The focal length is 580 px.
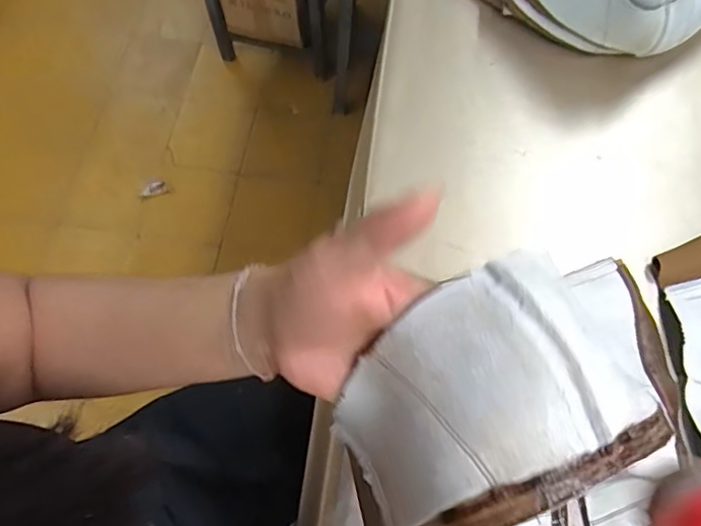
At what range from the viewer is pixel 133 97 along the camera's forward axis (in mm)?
1468

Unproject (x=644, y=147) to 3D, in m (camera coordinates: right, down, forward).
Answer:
(0.304, -0.119, 0.591)

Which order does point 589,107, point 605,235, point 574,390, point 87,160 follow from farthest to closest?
point 87,160
point 589,107
point 605,235
point 574,390

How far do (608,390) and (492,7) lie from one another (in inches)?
22.95

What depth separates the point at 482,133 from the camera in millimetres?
600

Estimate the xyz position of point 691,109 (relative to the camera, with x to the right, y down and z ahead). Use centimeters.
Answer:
(36.5, -16.4, 61.2)

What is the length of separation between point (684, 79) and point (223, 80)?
1144 millimetres

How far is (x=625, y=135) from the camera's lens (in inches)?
23.55

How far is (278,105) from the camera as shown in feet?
4.911

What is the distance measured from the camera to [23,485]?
224 mm

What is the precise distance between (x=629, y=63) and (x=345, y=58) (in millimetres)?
917

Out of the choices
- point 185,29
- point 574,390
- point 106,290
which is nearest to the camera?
point 574,390

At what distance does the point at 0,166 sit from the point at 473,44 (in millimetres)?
1420

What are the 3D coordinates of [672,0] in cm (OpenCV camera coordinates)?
(30.1, -24.5, 53.7)

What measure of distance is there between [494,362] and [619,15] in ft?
1.619

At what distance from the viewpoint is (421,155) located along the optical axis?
0.597 m

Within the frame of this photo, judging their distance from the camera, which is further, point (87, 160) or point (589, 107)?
point (87, 160)

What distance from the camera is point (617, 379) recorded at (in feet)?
0.650

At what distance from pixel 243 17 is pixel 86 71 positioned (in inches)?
18.35

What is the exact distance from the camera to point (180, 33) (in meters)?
1.648

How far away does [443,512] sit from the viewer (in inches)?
8.30

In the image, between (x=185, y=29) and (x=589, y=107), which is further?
(x=185, y=29)
